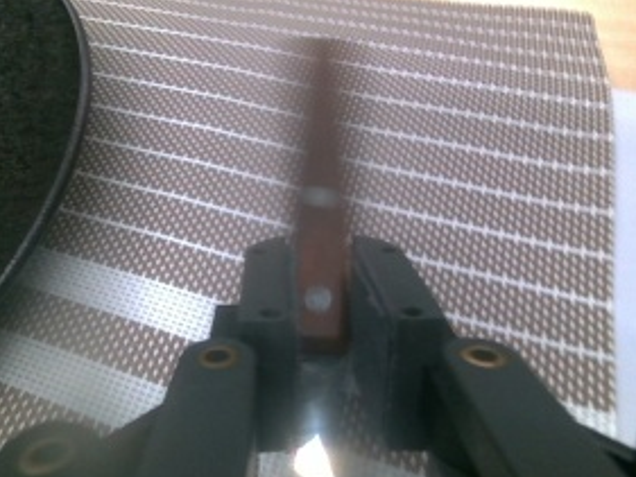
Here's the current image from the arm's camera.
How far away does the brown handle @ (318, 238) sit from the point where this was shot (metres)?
0.092
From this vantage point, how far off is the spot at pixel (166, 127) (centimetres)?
14.3
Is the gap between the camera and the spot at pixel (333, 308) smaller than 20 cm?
yep
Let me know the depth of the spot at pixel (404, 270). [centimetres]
8.3
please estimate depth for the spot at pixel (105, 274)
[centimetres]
11.7
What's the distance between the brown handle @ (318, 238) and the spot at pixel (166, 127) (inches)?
3.0
